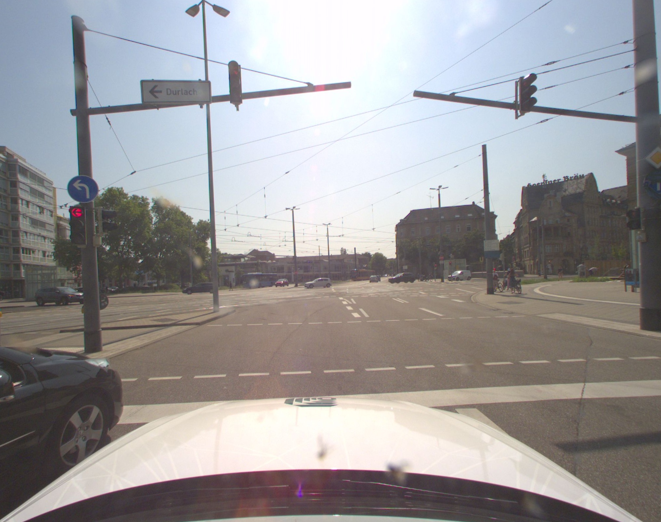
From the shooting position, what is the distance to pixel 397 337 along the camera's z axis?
8.11 m

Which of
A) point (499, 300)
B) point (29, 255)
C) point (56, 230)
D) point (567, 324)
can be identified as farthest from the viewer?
point (56, 230)

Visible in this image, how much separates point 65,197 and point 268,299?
17.9m

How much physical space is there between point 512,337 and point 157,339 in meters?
8.93

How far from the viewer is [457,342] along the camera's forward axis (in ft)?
24.3

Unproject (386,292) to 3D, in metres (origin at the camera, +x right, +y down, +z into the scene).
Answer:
(4.54, 2.65, 26.73)

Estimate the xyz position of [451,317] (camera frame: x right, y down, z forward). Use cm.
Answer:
(441, 208, 1202)

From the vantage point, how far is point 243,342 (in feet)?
24.7

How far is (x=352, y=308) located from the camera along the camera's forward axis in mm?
15686

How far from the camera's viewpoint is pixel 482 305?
1658cm

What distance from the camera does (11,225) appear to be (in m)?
48.1

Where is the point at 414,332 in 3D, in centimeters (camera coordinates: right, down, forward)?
(224, 194, 879)

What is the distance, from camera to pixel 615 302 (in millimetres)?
13957

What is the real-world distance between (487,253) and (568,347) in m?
17.4

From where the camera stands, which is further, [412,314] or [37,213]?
[37,213]

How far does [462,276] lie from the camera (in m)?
57.1

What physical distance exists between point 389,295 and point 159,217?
60207 mm

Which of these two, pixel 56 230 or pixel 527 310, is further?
pixel 56 230

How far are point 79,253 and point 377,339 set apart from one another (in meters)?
64.7

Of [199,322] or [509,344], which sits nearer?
[509,344]

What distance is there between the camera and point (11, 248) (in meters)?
48.1

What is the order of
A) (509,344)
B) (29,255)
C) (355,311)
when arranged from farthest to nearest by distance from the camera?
1. (29,255)
2. (355,311)
3. (509,344)

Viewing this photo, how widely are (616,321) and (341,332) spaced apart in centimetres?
834
